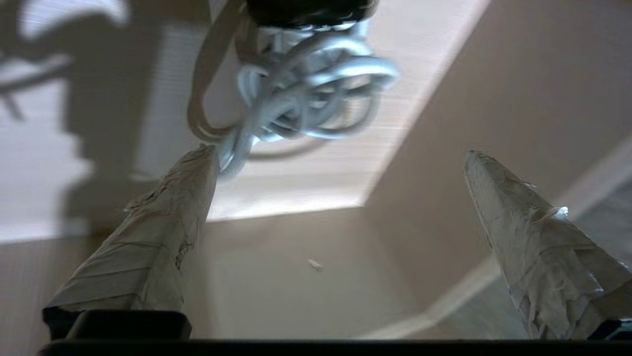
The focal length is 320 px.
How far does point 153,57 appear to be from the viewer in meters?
0.194

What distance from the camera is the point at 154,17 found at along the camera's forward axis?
18.0 centimetres

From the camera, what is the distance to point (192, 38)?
0.193 metres

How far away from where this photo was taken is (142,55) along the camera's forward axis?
19.1cm

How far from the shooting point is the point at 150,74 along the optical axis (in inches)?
7.86

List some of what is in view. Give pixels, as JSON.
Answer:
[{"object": "black strap", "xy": [306, 10]}, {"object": "bundled cord", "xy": [306, 94]}]
